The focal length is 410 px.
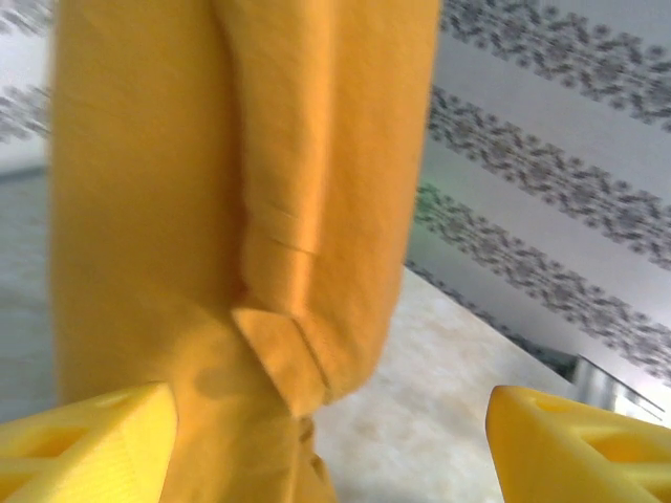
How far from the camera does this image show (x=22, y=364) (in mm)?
362

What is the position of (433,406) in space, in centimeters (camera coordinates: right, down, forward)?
(11.7, 16.8, 45.7)

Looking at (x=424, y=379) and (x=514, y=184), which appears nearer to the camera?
(x=424, y=379)

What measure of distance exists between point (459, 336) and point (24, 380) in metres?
0.484

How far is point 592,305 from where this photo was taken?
563mm

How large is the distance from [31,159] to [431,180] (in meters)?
0.580

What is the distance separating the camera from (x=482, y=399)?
19.06 inches

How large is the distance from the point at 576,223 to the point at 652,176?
0.097 m

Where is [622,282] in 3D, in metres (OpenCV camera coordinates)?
(0.383, 0.036, 0.532)

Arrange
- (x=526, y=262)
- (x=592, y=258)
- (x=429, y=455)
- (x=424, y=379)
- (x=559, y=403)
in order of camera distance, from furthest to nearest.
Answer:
(x=526, y=262) → (x=592, y=258) → (x=424, y=379) → (x=429, y=455) → (x=559, y=403)

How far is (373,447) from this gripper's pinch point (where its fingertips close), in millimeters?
344

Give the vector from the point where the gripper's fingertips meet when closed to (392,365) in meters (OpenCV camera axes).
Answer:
(0.074, 0.095, 0.391)

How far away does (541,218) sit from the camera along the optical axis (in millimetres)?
564

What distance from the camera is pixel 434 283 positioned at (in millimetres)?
701

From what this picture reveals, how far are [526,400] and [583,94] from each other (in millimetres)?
531

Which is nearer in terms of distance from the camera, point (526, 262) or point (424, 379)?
point (424, 379)

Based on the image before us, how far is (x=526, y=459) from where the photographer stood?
78 mm

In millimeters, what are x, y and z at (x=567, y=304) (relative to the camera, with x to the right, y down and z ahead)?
(341, 70, 583)

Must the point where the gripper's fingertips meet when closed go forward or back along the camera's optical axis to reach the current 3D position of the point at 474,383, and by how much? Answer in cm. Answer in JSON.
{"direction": "forward", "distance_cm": 40.6}

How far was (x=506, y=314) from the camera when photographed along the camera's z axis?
2.107 feet

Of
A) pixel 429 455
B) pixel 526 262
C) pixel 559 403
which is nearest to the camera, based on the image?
pixel 559 403

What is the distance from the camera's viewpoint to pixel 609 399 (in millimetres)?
546

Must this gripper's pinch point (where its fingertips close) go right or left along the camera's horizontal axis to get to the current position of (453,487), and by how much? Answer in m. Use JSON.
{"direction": "right", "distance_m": 0.118}

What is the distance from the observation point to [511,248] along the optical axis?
0.604 meters

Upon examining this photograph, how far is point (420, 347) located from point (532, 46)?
1.295 ft

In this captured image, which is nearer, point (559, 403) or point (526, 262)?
point (559, 403)

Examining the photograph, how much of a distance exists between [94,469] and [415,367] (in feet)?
1.519
